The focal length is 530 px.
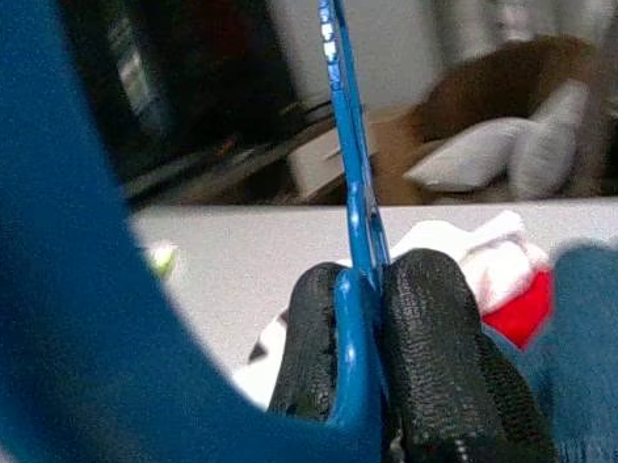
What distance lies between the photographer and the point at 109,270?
47 millimetres

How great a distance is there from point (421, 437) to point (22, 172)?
0.05 meters

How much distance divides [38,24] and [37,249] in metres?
0.02

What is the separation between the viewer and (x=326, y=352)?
0.07m

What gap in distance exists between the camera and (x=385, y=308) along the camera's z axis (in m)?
0.08

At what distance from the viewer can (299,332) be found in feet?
0.23

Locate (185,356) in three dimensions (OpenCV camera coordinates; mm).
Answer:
(-12, 12, 51)

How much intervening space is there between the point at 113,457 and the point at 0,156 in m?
0.03

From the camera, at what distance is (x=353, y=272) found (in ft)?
0.26

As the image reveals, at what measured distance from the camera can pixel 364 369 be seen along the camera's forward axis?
0.06 meters

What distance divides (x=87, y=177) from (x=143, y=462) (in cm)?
2.6

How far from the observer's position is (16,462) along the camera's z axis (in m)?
0.04

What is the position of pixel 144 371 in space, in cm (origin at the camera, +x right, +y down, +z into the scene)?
(-1.5, 1.3, 4.8)

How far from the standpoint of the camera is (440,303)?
0.233 ft

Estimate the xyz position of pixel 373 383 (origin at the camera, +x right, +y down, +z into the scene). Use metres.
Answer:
(0.008, 0.018, 0.063)

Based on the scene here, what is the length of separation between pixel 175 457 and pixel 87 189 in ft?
0.08

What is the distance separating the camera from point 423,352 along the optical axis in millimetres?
65

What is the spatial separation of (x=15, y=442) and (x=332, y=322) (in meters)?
0.04
